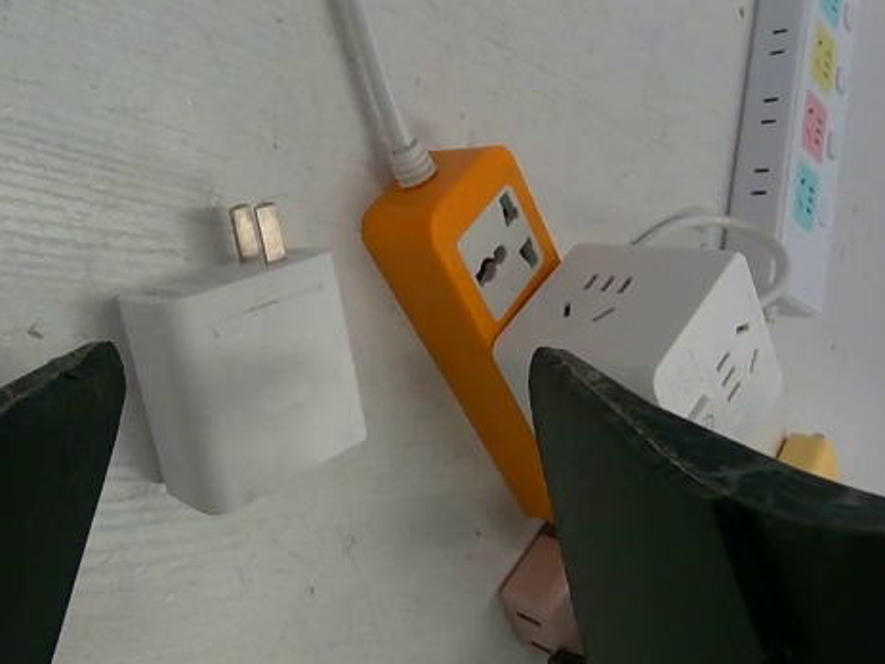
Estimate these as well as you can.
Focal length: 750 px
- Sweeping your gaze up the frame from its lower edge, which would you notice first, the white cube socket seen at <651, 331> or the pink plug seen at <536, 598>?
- the pink plug
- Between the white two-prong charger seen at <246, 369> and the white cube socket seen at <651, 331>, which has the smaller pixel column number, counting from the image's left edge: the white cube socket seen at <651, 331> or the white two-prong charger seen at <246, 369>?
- the white two-prong charger
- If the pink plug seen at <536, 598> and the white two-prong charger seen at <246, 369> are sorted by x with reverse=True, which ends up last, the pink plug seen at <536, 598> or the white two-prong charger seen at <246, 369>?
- the white two-prong charger
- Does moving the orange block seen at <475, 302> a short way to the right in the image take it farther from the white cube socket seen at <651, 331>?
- no
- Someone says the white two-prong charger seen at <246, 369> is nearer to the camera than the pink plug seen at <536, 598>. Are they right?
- yes
